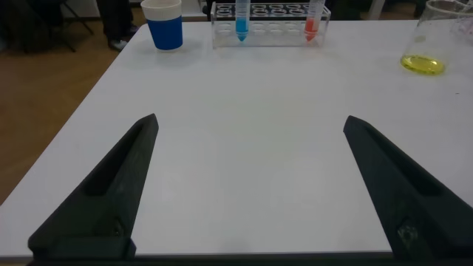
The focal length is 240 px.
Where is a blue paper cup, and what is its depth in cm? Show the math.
Position in the image: (161, 10)
Edges: (149, 25), (181, 24)
Size in pixels = sqrt((181 - 149)^2 + (25 - 24)^2) = 32 px
Real size ≈ 6.2 cm
Depth = focal length * real size / size in pixels = 240 * 6.2 / 32 = 46.5 cm
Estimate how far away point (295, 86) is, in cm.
40.4
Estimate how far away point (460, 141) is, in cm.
30.8
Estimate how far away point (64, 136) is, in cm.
32.2
